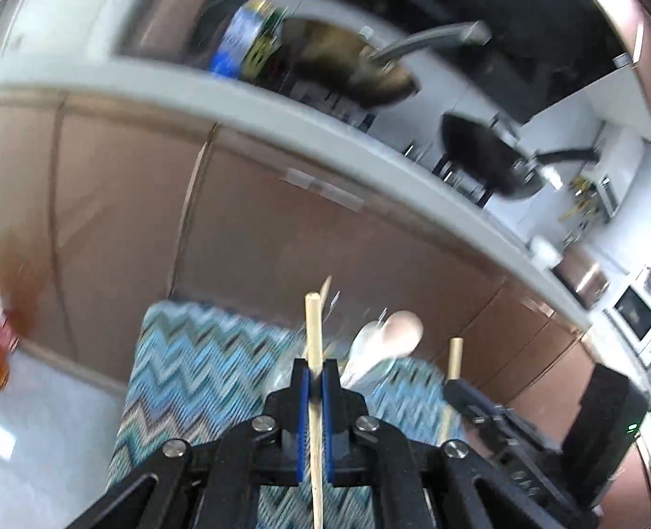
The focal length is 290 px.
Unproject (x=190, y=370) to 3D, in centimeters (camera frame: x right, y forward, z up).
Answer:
(-18.4, 34.3, -14.2)

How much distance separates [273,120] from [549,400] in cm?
114.5

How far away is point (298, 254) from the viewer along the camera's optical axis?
0.418 metres

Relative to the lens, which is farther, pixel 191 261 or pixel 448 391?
pixel 191 261

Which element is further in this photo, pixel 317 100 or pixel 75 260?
pixel 317 100

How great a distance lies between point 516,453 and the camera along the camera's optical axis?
0.385ft

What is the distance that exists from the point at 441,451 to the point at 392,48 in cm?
48.0

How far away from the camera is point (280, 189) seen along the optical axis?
0.357m

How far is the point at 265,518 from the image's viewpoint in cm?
22.8

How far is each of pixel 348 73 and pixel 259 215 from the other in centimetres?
32.4

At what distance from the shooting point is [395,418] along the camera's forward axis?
0.437 m

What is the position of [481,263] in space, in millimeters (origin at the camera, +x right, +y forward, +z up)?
(276, 458, 7)

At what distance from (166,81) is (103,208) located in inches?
8.22

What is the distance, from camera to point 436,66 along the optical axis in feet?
2.398

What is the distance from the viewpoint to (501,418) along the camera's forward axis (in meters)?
0.173

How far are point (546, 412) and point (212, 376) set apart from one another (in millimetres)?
1074

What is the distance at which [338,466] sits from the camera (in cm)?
6.3

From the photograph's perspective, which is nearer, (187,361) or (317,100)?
(187,361)

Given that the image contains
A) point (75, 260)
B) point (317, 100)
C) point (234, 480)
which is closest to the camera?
point (234, 480)

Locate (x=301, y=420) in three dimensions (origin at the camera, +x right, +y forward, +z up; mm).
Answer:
(-7, 80, -48)

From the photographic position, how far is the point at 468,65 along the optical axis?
26.87 inches

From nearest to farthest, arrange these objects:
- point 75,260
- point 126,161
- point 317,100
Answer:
1. point 126,161
2. point 75,260
3. point 317,100

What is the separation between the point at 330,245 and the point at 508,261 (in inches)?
13.02
